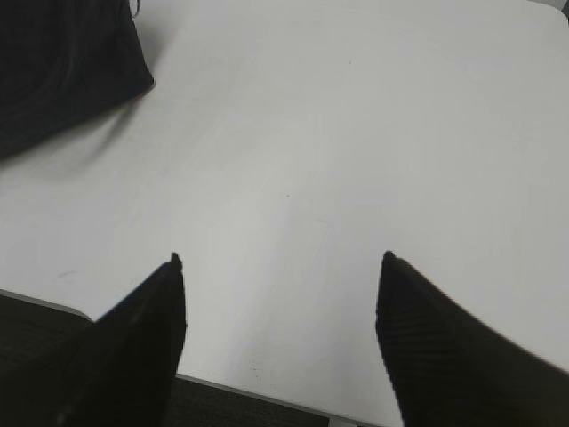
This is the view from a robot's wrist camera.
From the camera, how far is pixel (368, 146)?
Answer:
~17.7 inches.
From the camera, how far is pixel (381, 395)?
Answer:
~12.4 inches.
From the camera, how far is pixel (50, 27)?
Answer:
~12.6 inches.
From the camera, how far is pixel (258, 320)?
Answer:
~13.3 inches.
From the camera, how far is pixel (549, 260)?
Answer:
~15.4 inches.
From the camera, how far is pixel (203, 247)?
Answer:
~14.5 inches.
